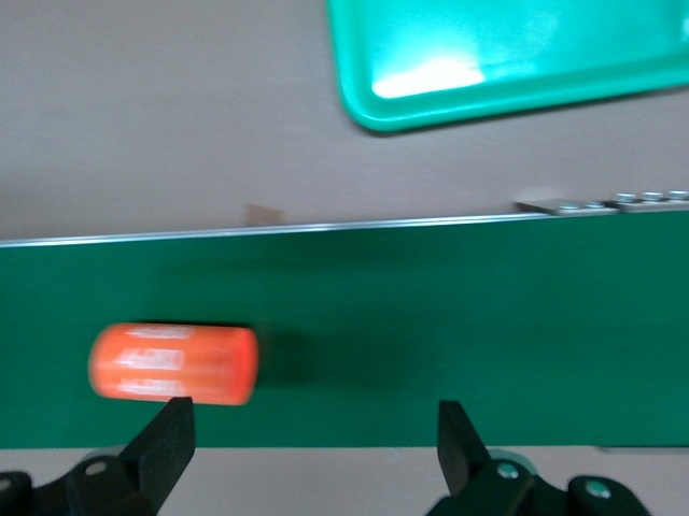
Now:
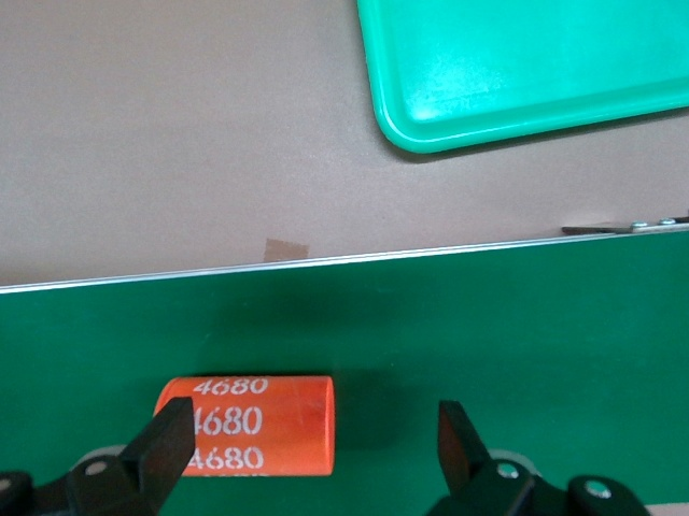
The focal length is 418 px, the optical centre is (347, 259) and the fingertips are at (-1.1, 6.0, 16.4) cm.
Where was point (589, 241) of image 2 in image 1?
[514, 221]
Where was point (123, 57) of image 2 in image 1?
[117, 32]
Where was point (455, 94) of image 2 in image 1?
[419, 72]
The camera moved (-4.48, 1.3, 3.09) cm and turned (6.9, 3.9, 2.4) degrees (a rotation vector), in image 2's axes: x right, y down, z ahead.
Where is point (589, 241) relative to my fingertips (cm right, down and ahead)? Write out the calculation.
Match in image 1: (514, 221)
Lens distortion: small
With the camera's turn undone = (514, 221) rotated by (-6.9, -3.9, -2.4) degrees = (481, 266)
Parallax in x = 481 - 589 = -108 px
Pixels from centre = 481 - 347 = 134 px
Depth = (focal length * move right - pixels from centre * move ahead) / parallax = (418 * (-4.48) - 134 * 3.09) / (-108) = (-1872.64 - 414.06) / (-108) = -2286.7 / (-108) = 21.2 cm
Right of the camera = (x - centre x) * depth / focal length = (589 - 347) * 21.2 / 418 = 12.3 cm
Down from the camera = (y - centre y) * depth / focal length = (241 - 259) * 21.2 / 418 = -0.9 cm
From the fingertips = (right, down, depth) - fingertips = (12.3, -0.9, 21.2) - (-1.1, 6.0, 16.4) = (13.4, -6.9, 4.8) cm
Is that point where the fingertips would close? no
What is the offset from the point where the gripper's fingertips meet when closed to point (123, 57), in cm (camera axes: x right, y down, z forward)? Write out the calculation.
Match in image 1: (117, 32)
Lens distortion: small
With the camera's turn undone = (117, 32) rotated by (-6.9, -3.9, -2.4) degrees = (84, 96)
Parallax in x = 84 - 123 = -39 px
Pixels from centre = 84 - 347 = -263 px
Depth = (focal length * move right - pixels from centre * move ahead) / parallax = (418 * (-4.48) - (-263) * 3.09) / (-39) = (-1872.64 - (-812.67)) / (-39) = -1059.97 / (-39) = 27.2 cm
Right of the camera: about -14.8 cm
Down from the camera: about -13.4 cm
From the fingertips = (right, down, depth) - fingertips = (-14.8, -13.4, 27.2) - (-1.1, 6.0, 16.4) = (-13.7, -19.4, 10.8) cm
Is that point where the fingertips would close? no
